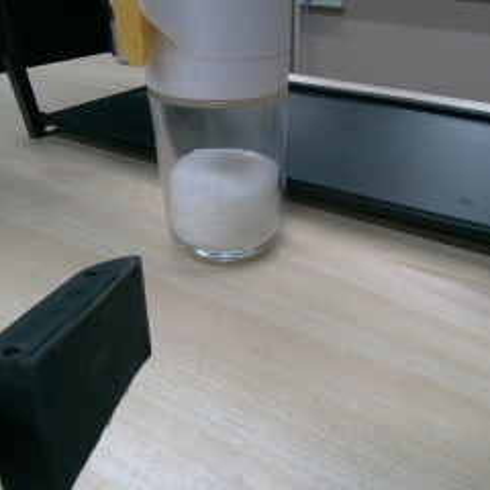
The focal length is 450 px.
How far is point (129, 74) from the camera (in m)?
0.534
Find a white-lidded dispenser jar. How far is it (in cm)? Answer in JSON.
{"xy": [215, 58], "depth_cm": 15.9}
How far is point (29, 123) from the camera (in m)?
0.346
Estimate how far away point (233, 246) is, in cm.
20.9
